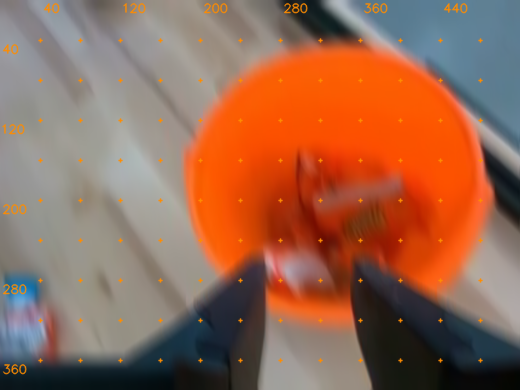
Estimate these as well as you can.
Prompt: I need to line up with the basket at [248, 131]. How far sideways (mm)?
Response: 31 mm left, more or less.

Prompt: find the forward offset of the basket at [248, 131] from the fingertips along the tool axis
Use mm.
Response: That'd be 145 mm.

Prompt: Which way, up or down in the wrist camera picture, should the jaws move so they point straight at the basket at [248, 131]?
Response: Go up to aim at the basket at [248, 131].

